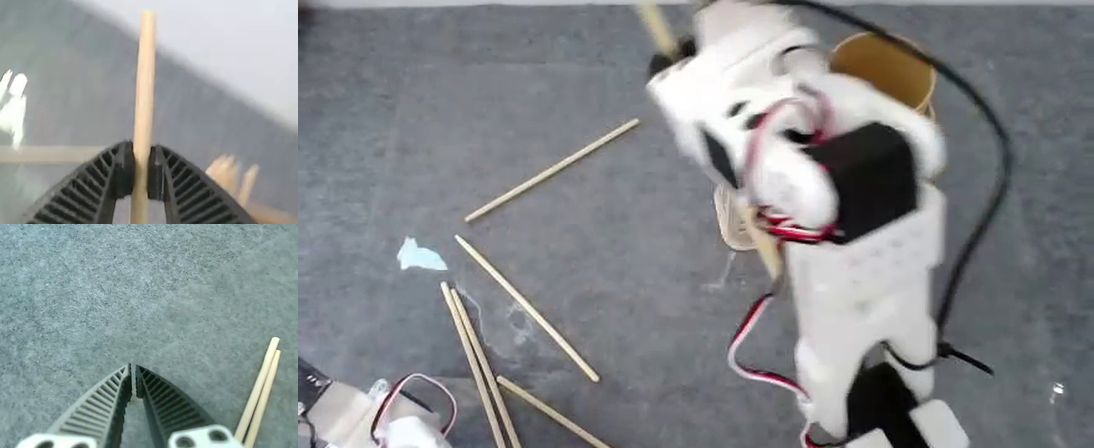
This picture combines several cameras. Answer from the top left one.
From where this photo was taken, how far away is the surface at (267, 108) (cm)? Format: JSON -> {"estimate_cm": 47.7}
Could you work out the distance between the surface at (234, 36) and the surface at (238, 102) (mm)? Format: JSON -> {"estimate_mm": 92}
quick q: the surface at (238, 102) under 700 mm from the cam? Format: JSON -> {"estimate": true}
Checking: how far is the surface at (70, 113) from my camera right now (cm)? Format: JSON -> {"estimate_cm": 44.5}
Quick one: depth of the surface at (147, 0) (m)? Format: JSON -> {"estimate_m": 0.473}
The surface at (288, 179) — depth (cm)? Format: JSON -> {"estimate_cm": 42.9}
